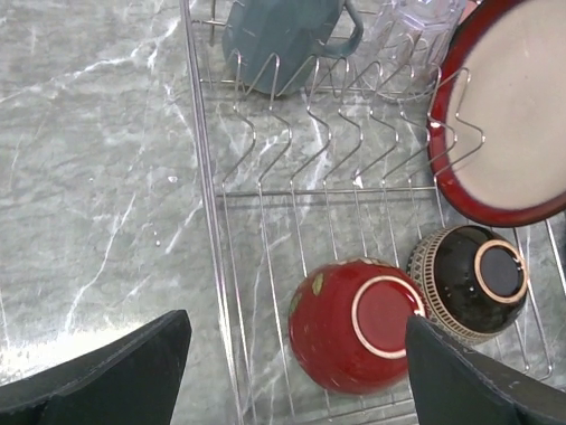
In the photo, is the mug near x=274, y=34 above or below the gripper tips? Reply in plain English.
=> In the photo, the mug near x=274, y=34 is above the gripper tips.
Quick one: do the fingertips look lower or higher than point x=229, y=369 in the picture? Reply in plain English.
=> In the picture, the fingertips appear higher than point x=229, y=369.
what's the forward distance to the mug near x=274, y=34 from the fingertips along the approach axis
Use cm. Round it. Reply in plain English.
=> Depth-wise, along the approach, the mug near x=274, y=34 lies in front of the fingers by 27 cm.
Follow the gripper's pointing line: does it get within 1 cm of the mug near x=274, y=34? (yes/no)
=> No
